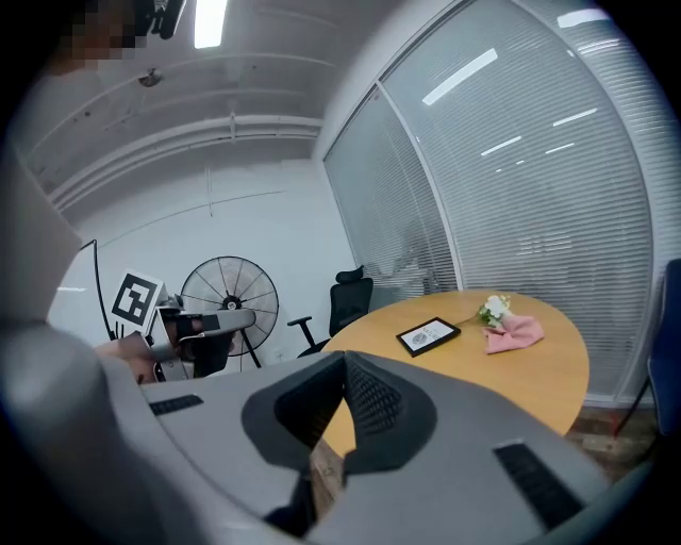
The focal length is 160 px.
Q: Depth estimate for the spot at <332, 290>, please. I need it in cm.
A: 169.9
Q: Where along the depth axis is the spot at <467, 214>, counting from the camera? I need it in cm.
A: 70.9
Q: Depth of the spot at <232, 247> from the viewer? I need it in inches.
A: 55.7
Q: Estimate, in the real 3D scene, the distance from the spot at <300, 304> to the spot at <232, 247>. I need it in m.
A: 0.912
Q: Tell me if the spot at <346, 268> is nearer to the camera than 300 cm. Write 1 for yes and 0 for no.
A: 1
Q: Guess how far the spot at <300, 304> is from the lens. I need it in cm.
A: 161.5
